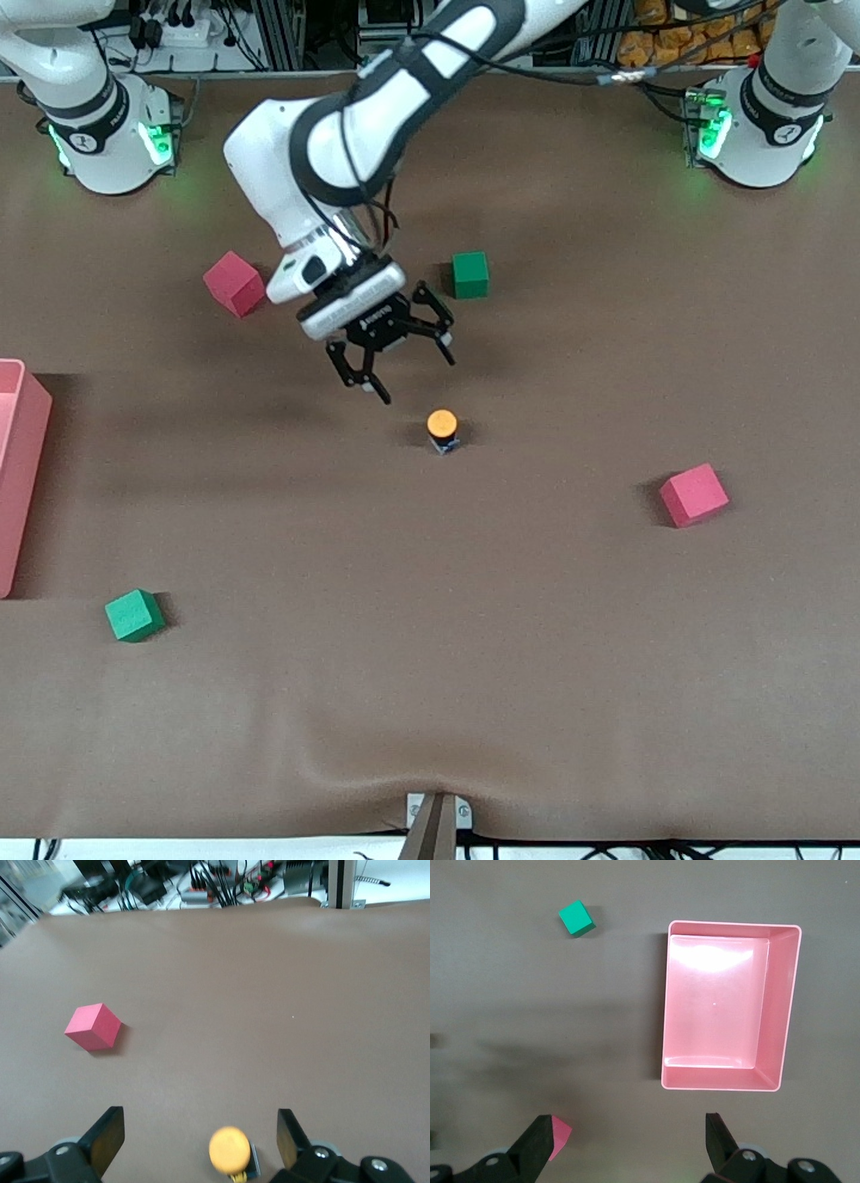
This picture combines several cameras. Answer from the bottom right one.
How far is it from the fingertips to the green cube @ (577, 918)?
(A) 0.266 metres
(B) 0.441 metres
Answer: B
